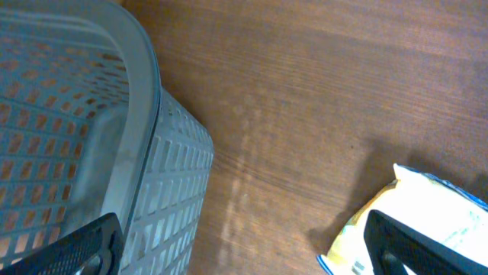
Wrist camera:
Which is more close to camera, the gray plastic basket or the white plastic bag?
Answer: white plastic bag
